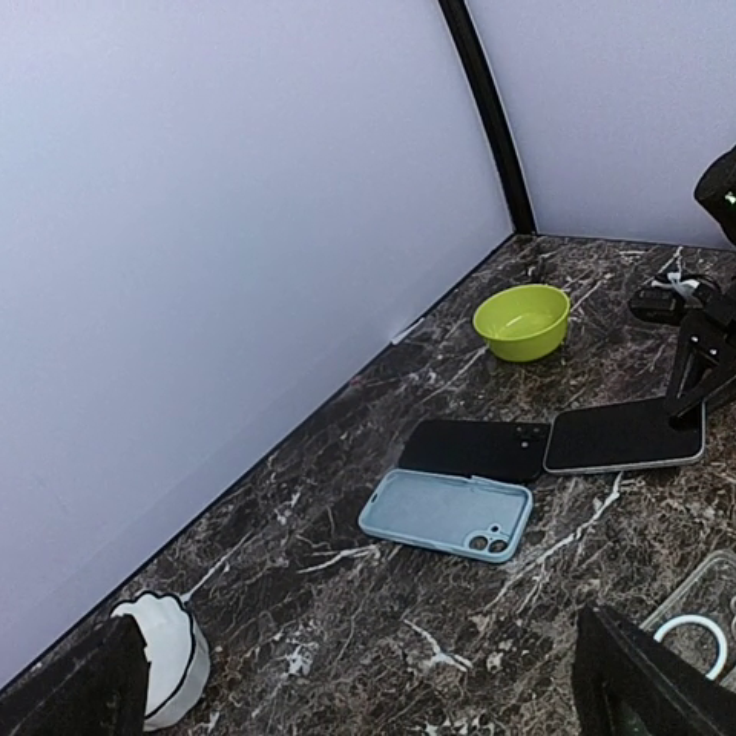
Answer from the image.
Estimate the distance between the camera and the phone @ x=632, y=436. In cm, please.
~42.1 cm.

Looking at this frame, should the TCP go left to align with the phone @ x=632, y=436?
No.

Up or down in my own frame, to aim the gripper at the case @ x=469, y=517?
Down.

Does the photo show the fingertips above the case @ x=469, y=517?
No.

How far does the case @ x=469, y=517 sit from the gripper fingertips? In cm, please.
~36.6 cm.

